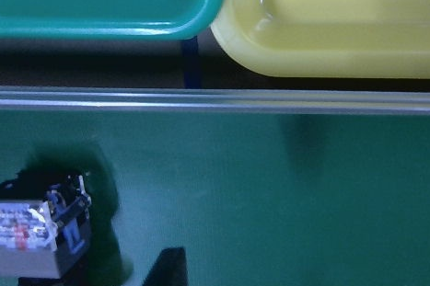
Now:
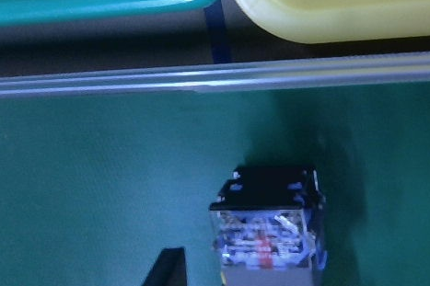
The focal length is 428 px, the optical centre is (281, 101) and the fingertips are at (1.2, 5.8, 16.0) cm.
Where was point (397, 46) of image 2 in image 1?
[343, 84]
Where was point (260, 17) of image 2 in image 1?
[233, 51]
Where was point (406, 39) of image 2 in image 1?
[350, 79]
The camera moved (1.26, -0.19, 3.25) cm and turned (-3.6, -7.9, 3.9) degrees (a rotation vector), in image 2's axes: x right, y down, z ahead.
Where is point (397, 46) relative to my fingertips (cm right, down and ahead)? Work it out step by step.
In image 1: (343, 84)
Lens distortion: small
With the camera's turn undone = (343, 84) rotated by (3.6, 7.9, -3.9) degrees = (403, 50)
Disparity in x = 403 − 397 = 6 px, too small to triangulate
Depth ≈ 18.3 cm
Right of the camera = (x − centre x) × depth / focal length = (397 − 281) × 18.3 / 428 = 5.0 cm
Down from the camera = (y − centre y) × depth / focal length = (46 − 101) × 18.3 / 428 = -2.4 cm
From the fingertips = (right, down, depth) − fingertips = (5.0, -2.4, 18.3) − (1.2, 5.8, 16.0) = (3.8, -8.2, 2.3) cm
Between the fingers? no
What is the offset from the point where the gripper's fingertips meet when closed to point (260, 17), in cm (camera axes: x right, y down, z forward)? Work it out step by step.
In image 1: (233, 51)
Lens distortion: small
With the camera's turn undone = (233, 51) rotated by (3.6, 7.9, -3.9) degrees = (288, 25)
Disparity in x = 288 − 260 = 28 px
Pixels from centre = 288 − 281 = 7 px
Depth = (focal length × move right − pixels from centre × move ahead) / disparity = (428 × 1.26 − 7 × 3.25) / 28 = (539.28 − 22.75) / 28 = 516.53 / 28 = 18.4 cm
Right of the camera = (x − centre x) × depth / focal length = (260 − 281) × 18.4 / 428 = -0.9 cm
Down from the camera = (y − centre y) × depth / focal length = (17 − 101) × 18.4 / 428 = -3.6 cm
From the fingertips = (right, down, depth) − fingertips = (-0.9, -3.6, 18.4) − (1.2, 5.8, 16.0) = (-2.1, -9.4, 2.4) cm
Between the fingers? no
